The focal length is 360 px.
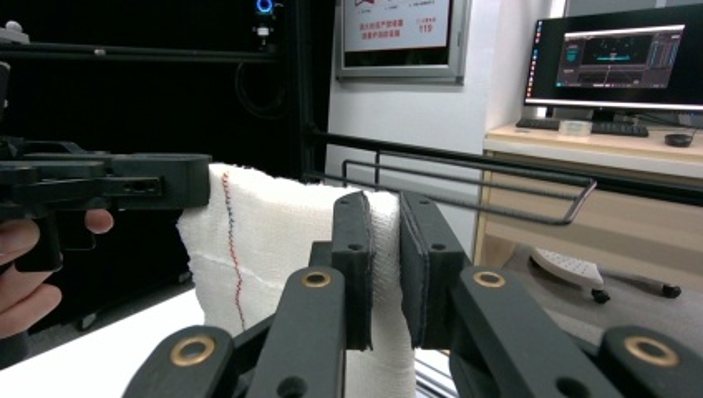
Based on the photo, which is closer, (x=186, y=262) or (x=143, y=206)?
(x=143, y=206)

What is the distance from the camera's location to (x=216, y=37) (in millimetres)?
1359

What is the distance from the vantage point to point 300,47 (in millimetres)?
1447

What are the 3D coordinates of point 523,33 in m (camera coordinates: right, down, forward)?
(0.695, -0.664, 1.444)

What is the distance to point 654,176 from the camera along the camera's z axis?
1.066m

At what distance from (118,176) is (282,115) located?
5.031 feet

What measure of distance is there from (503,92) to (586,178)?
2.076 ft

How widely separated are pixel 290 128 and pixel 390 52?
53.2 cm

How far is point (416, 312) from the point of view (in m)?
0.082

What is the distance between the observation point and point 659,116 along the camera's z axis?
4.532ft

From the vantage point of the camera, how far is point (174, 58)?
119.8cm

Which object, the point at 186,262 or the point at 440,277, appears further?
the point at 186,262

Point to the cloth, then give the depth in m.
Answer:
(264,241), 0.160 m

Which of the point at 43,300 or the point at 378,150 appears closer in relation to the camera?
the point at 43,300

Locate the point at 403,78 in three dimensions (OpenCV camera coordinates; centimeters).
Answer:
(22.3, -50.4, 151.4)

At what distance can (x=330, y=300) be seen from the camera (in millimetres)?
63

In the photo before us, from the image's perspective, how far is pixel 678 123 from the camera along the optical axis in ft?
4.453

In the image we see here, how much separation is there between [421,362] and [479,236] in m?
1.150
